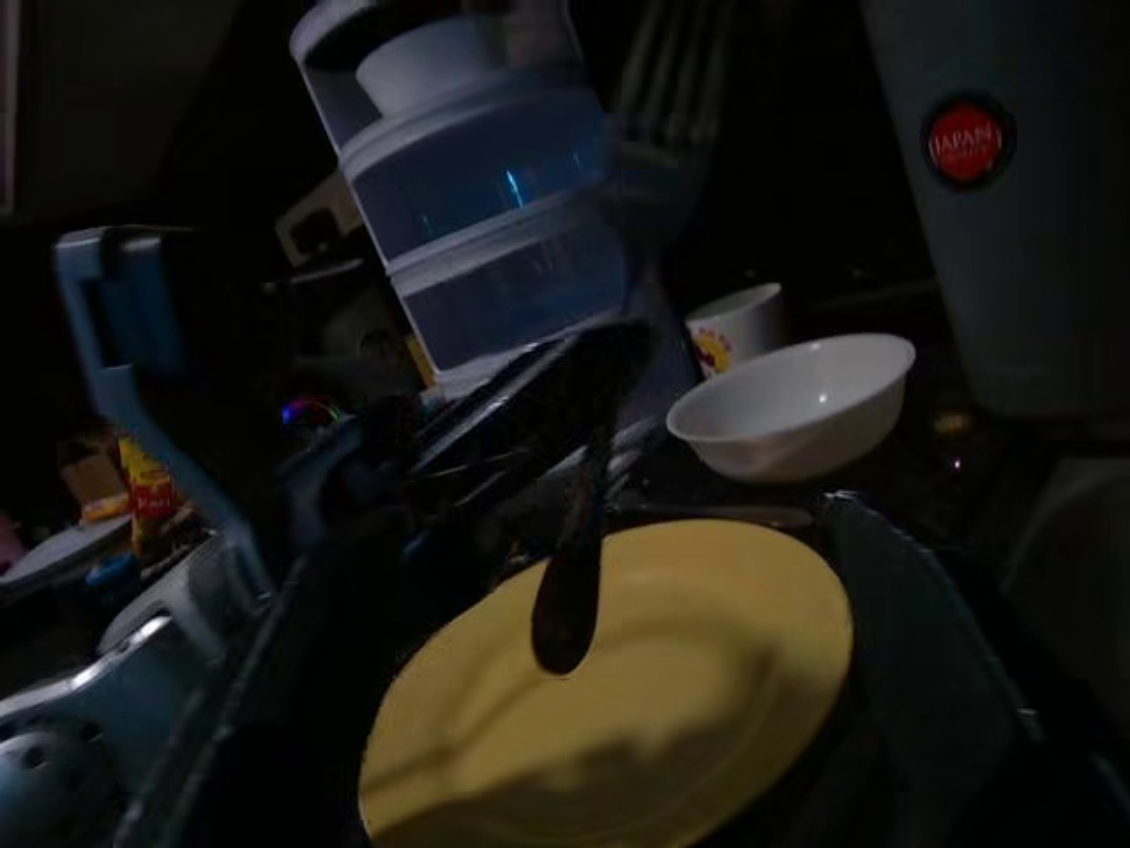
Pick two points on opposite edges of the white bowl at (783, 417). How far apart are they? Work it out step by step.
Physical size ≈ 12.4 cm
Endpoints: (693, 448), (904, 377)
Size in the image = √((904 - 693)² + (448 - 377)²) = 223 px
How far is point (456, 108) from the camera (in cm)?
54.8
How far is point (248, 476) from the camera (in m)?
0.18
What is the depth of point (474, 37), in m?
0.55
